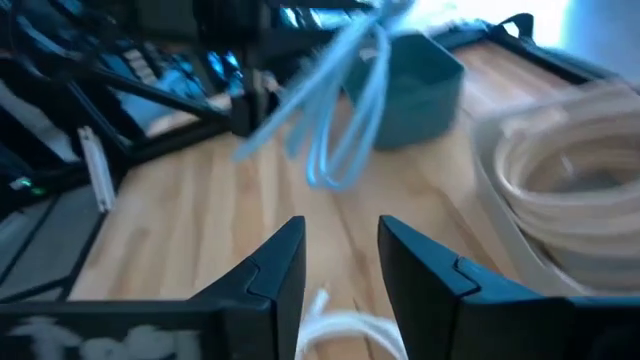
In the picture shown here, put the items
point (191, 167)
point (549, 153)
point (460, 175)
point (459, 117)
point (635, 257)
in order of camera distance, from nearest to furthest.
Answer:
point (635, 257), point (549, 153), point (460, 175), point (459, 117), point (191, 167)

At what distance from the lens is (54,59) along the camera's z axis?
1.626 feet

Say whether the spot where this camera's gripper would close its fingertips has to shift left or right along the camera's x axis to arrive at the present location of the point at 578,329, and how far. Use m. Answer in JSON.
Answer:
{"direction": "right", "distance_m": 0.020}

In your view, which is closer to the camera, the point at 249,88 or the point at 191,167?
the point at 249,88

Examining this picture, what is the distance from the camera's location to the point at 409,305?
87mm

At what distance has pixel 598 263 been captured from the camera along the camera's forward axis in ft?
0.732

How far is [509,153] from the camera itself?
0.297m

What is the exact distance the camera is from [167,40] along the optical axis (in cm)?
22.1

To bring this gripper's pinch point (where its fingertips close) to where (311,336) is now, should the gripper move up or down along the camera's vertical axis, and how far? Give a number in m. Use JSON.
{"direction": "down", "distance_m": 0.116}

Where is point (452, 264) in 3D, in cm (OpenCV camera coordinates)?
(3.1, 1.9, 7.3)

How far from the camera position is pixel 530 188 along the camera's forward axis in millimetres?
296

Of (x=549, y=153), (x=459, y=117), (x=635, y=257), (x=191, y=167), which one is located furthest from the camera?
(x=191, y=167)

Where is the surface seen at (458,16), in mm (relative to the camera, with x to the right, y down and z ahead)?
(279, -324, 640)

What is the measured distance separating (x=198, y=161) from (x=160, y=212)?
4.55 inches

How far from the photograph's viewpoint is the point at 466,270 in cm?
7.1

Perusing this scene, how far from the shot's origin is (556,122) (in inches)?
11.43

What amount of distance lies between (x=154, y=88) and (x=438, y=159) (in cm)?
48.3

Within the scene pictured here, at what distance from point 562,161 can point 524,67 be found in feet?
0.867

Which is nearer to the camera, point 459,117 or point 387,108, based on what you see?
point 387,108

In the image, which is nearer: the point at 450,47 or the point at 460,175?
the point at 460,175

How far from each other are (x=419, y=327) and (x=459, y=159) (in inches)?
14.08

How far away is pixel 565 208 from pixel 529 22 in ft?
1.519

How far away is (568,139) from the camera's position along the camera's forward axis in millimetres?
288

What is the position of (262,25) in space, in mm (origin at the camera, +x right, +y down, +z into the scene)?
(-37, -102, 215)

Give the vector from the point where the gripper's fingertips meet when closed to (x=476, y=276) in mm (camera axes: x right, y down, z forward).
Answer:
(23, 2, -42)

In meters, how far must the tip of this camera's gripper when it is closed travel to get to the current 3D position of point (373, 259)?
0.242

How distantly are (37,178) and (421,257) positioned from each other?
2.740ft
